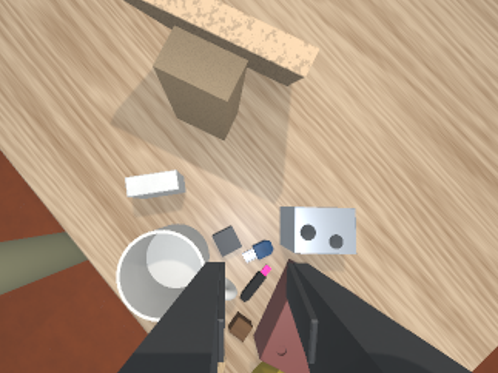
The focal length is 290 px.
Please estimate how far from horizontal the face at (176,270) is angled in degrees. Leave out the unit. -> 0
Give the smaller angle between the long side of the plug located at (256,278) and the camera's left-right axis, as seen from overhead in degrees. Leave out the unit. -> 51
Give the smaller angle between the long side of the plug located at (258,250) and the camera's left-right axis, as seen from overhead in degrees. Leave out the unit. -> 25
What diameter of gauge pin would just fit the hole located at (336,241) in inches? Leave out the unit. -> 0.6
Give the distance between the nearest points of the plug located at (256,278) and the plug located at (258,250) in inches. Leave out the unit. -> 0.4
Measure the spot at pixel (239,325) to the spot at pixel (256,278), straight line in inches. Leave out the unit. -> 2.2
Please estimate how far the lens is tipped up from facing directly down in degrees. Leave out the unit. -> 7
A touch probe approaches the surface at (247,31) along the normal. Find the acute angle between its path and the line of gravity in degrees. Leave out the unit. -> 24
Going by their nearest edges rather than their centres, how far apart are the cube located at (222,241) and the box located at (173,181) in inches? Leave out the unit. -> 2.5
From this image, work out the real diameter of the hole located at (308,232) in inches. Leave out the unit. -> 0.6
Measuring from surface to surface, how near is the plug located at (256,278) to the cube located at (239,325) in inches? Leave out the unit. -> 0.6
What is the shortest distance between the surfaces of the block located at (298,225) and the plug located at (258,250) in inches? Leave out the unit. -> 0.4
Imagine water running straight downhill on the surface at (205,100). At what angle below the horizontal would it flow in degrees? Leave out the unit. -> 90
